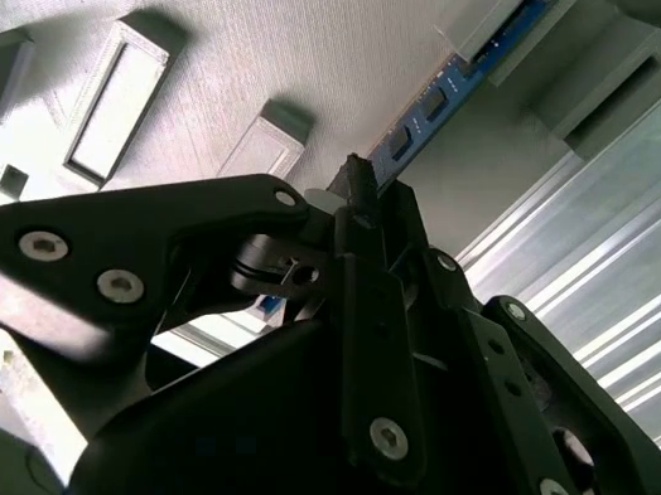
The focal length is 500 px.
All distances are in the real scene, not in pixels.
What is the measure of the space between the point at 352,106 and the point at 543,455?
117mm

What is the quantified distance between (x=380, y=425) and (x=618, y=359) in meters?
0.200

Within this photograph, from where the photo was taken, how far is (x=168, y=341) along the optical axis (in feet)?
0.761

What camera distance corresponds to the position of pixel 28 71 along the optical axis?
15.8 cm

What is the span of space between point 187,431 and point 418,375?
4.3 cm

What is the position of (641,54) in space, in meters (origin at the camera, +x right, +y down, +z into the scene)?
(0.079, -0.049, 0.123)

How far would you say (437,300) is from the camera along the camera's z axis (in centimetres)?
11.0

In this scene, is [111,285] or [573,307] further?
[573,307]

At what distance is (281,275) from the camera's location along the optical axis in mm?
117

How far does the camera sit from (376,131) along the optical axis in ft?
0.538

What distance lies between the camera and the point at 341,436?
0.067 metres

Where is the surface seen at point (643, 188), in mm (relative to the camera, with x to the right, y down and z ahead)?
(113, -21, 177)

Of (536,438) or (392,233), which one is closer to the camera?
(536,438)

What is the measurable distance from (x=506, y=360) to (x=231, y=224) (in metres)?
0.059

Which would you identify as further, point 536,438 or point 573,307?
point 573,307

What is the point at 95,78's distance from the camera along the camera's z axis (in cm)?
14.5

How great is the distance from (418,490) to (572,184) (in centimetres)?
14.3

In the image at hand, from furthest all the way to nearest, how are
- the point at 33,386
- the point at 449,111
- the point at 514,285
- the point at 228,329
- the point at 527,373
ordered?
the point at 228,329 → the point at 514,285 → the point at 449,111 → the point at 527,373 → the point at 33,386

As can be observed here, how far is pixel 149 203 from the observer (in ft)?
0.307

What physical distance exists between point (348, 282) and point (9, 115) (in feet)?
0.468

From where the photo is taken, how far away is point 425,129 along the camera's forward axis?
0.140 metres

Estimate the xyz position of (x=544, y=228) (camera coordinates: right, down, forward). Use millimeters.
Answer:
(81, -7, 187)

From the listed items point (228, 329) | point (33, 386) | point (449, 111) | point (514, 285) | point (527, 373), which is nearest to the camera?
point (33, 386)
